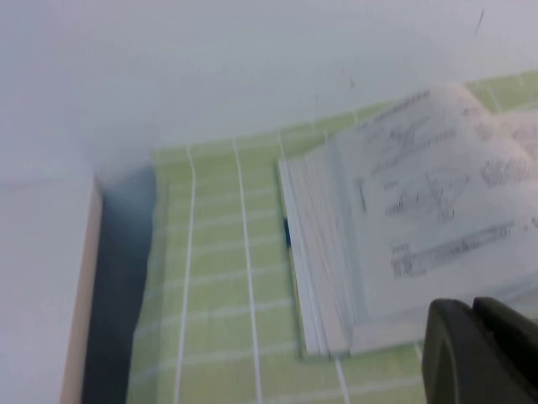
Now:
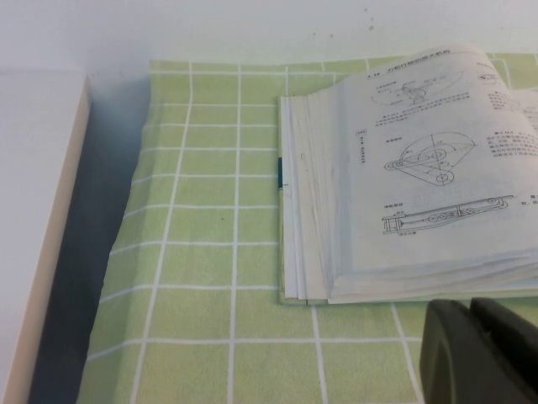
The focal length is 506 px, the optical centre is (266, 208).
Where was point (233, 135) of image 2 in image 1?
[238, 204]
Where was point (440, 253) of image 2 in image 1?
[452, 287]
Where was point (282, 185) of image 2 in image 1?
[290, 244]
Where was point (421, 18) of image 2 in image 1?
[399, 68]
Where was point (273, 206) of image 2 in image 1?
[284, 266]
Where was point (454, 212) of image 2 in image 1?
[459, 247]
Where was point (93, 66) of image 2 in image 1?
[100, 162]
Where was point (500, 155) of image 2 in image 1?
[495, 184]
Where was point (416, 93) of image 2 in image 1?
[404, 137]
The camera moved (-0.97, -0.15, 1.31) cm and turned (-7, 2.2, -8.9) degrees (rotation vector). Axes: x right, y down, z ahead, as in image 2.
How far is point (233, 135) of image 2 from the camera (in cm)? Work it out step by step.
In image 1: (238, 204)
Lens distortion: small
Without the rotation = (238, 204) rotated by (7, -2.2, 8.9) degrees = (224, 136)
Shift in x = 224 − 233 = -9 px, too small to triangulate
Depth ≈ 47.9 cm
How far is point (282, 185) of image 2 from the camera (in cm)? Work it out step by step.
In image 1: (290, 244)
Lens distortion: small
Without the rotation = (290, 244) rotated by (7, -2.2, 8.9) degrees = (270, 184)
Shift in x = 270 − 282 = -12 px
Pixels from centre = 270 − 266 = 4 px
Depth = (focal length × move right − pixels from centre × move ahead) / shift = (506 × (-0.97) − 4 × 1.31) / (-12) = (-490.82 − 5.24) / (-12) = -496.06 / (-12) = 41.3 cm
